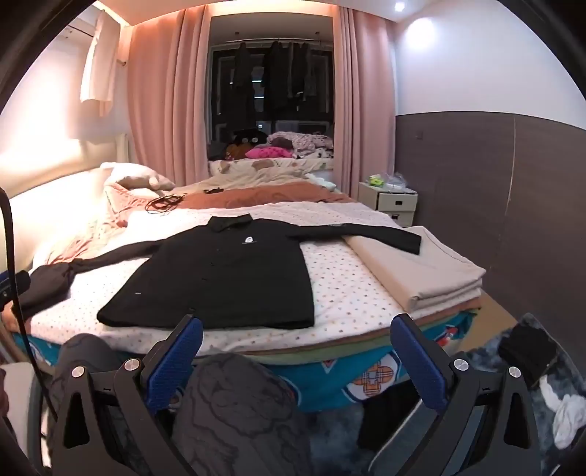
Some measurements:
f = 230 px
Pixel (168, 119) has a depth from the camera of 156.8 centimetres.
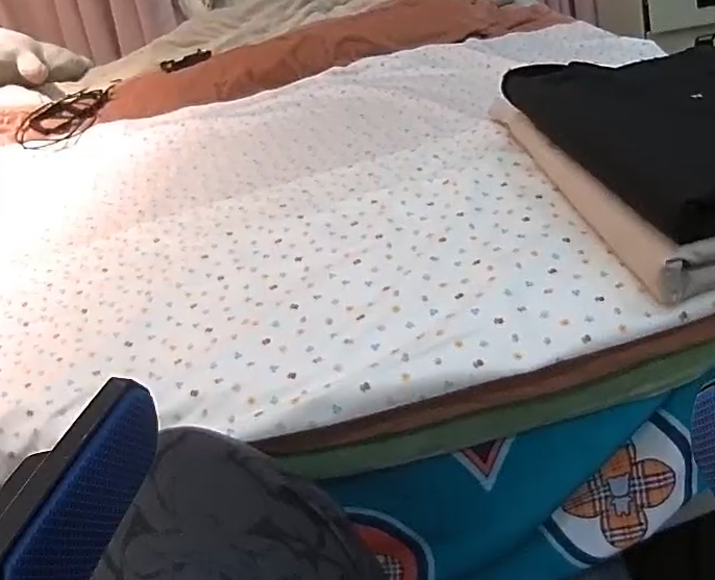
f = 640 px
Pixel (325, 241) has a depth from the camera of 66.8 centimetres.
